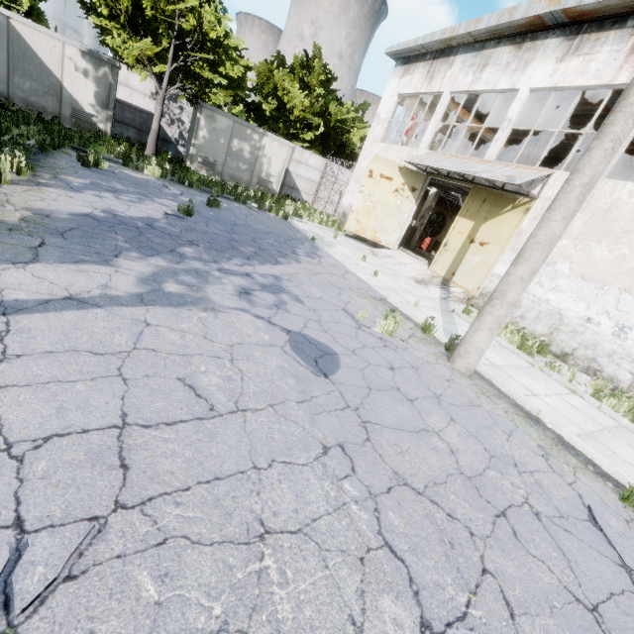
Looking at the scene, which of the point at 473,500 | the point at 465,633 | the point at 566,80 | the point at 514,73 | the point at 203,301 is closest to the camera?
the point at 465,633

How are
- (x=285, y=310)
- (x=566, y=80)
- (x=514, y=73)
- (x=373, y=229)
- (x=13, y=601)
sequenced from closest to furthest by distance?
(x=13, y=601) < (x=285, y=310) < (x=566, y=80) < (x=514, y=73) < (x=373, y=229)

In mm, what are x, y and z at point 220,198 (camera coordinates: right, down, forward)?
(-4130, -5062, 13555)

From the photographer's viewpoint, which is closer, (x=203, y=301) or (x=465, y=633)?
(x=465, y=633)

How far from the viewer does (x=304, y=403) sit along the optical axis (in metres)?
3.55

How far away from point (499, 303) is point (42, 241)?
290 inches

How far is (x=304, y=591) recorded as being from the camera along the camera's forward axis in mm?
1952

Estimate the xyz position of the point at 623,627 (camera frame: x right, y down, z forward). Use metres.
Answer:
(2.46, 2.50, 2.55)

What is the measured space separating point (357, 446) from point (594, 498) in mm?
3334

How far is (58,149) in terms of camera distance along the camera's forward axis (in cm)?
1037

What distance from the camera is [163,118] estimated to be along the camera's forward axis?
18828 mm

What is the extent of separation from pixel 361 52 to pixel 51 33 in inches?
3490

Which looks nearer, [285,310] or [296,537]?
[296,537]

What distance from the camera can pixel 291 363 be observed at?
4.19 meters

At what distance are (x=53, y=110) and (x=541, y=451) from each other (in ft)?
68.6

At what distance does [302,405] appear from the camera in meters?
3.51

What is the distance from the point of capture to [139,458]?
231 centimetres

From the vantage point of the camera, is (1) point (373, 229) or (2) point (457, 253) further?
(1) point (373, 229)

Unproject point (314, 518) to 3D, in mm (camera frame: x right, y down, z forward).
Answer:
(-19, 1523, 2395)

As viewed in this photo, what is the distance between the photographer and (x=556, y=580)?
8.89 feet

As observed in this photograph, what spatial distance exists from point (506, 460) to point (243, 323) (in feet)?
13.0

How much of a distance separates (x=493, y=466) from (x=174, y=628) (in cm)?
363

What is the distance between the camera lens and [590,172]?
15.7 feet
